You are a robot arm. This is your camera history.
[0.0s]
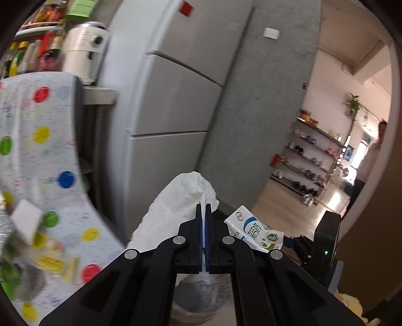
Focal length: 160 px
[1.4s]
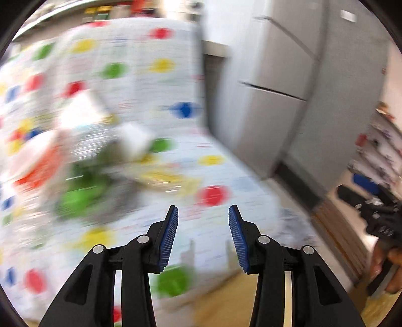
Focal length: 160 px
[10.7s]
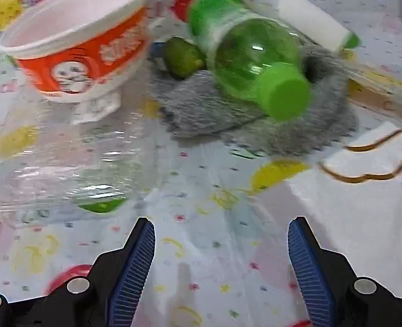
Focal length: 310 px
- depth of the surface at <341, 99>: 21.8 cm
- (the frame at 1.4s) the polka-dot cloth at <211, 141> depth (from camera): 39.5 cm
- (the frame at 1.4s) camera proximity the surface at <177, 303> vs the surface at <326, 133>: the surface at <177, 303>
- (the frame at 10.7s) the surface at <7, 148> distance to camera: 24.1 cm
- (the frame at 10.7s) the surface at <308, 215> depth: 18.4 cm
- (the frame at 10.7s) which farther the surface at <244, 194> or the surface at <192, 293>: the surface at <244, 194>
